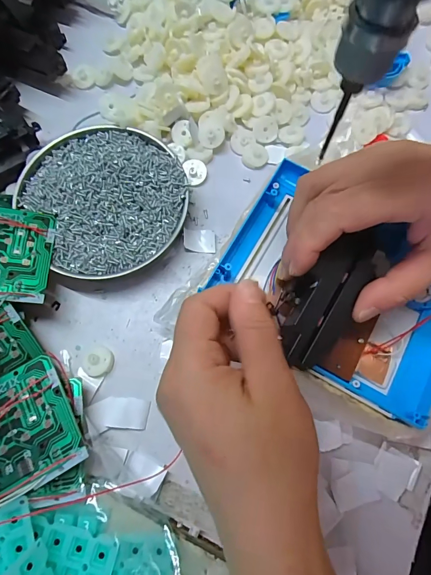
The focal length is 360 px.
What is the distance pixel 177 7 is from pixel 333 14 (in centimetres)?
16.2

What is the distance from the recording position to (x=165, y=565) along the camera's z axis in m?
0.206

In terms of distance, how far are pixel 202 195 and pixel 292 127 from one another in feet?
0.357

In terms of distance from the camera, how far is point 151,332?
10.89 inches

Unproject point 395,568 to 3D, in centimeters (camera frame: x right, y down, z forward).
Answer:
(11.7, 18.3, 23.1)

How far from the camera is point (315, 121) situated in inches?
13.31

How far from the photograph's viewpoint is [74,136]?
30.4 cm

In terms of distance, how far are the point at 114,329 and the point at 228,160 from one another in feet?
0.591

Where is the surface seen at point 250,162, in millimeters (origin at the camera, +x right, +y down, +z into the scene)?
(31, -112, 319)

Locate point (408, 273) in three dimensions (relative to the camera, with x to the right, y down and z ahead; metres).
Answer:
(0.107, -0.008, 0.198)

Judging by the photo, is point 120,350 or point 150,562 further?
point 120,350

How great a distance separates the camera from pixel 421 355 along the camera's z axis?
248mm

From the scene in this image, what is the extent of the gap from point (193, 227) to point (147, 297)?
7.1 centimetres

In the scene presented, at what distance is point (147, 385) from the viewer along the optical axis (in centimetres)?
26.3

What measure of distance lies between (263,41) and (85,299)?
0.962 feet

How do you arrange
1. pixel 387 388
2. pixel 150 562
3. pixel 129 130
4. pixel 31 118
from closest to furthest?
pixel 150 562, pixel 387 388, pixel 129 130, pixel 31 118

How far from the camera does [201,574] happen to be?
0.218m

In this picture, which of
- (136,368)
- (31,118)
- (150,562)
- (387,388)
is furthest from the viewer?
(31,118)

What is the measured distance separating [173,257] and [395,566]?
0.867 ft

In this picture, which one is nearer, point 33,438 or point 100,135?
point 33,438

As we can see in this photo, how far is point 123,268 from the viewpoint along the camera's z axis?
10.63 inches

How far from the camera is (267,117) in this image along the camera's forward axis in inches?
12.72
